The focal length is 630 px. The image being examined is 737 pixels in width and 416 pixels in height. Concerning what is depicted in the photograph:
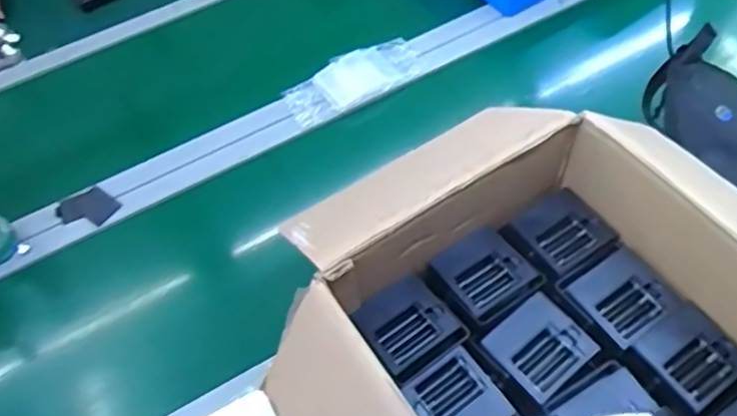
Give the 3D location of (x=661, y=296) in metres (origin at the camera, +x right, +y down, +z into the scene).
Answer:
(0.299, 0.090, 0.644)

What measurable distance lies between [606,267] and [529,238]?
0.280ft

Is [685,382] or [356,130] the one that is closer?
[685,382]

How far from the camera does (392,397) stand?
523 millimetres

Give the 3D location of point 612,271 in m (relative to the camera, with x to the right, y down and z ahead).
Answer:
(0.258, 0.067, 0.667)

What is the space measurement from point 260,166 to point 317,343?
0.493 metres

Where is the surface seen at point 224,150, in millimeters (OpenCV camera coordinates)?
(-225, -90, 995)

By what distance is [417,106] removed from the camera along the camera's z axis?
1.108m

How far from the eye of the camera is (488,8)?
43.42 inches

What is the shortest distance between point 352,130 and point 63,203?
46.1 cm

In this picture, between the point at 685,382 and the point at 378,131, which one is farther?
the point at 378,131

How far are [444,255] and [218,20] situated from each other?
74.5cm

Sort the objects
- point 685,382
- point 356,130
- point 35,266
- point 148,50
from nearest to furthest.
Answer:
1. point 685,382
2. point 35,266
3. point 356,130
4. point 148,50

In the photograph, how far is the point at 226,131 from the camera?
101.4 cm

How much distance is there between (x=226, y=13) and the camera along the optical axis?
3.947 ft

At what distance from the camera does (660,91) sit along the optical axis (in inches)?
35.79

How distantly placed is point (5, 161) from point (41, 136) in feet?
0.241

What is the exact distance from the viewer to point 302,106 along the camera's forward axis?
3.324 feet

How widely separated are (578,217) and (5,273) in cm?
78.0

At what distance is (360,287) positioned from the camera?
0.641 meters

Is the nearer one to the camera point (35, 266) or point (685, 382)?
point (685, 382)

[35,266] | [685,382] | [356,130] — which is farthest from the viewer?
[356,130]

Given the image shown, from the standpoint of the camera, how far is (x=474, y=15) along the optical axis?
1.099 m
